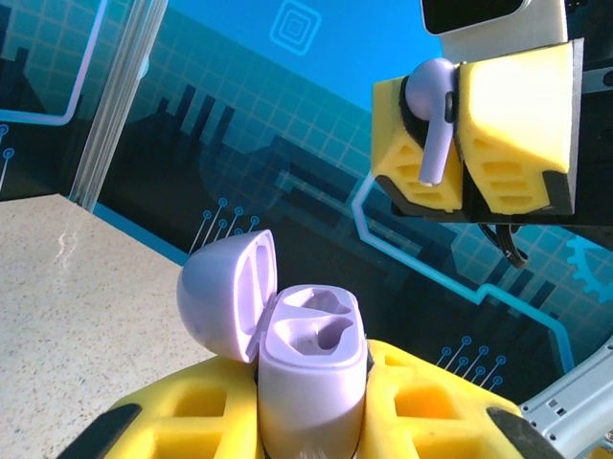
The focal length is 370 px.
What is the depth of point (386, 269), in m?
0.703
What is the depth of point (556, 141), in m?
0.099
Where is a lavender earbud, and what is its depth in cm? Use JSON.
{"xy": [433, 120], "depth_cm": 9.5}
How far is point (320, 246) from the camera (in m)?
0.719
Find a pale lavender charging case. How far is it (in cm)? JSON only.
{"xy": [311, 359], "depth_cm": 6.5}
